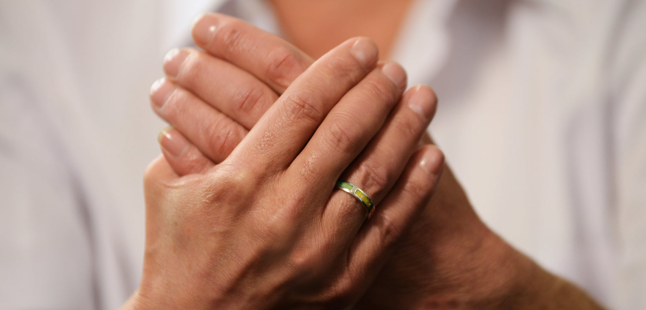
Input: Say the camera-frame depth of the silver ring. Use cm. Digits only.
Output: 23.7
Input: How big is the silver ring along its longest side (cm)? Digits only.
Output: 2.0
